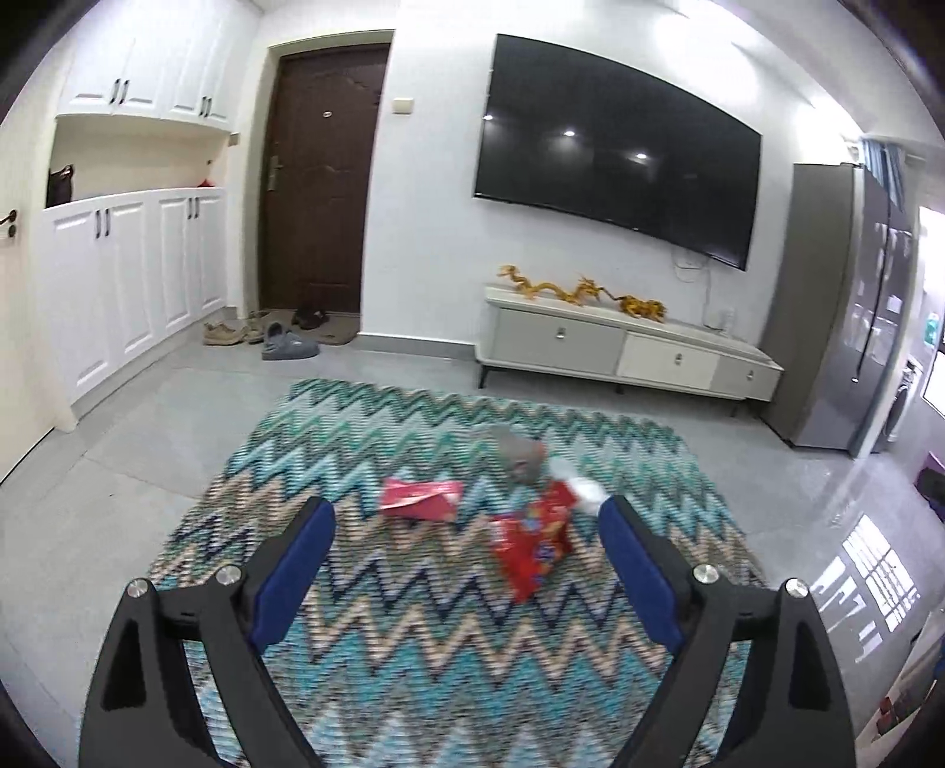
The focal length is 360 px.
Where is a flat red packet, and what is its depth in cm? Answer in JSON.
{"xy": [421, 500], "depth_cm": 30.2}
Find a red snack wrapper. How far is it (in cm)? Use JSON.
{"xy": [535, 541], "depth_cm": 25.3}
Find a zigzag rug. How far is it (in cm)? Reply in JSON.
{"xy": [367, 591], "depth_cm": 24.2}
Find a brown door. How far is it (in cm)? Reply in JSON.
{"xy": [322, 172], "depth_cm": 189.7}
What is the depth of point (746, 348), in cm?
165.2
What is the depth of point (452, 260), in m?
1.642
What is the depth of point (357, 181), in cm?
193.8
